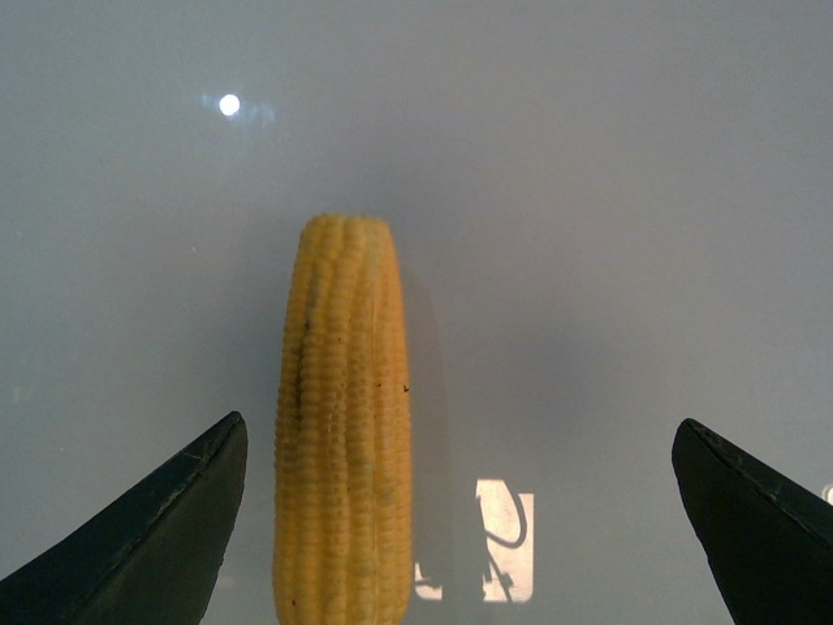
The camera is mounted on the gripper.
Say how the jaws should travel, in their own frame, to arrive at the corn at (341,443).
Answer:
3.3 centimetres to the left, 5.0 centimetres down, 5.0 centimetres forward
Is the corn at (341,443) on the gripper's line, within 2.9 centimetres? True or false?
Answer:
False
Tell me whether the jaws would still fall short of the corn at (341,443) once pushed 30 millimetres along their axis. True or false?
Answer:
True
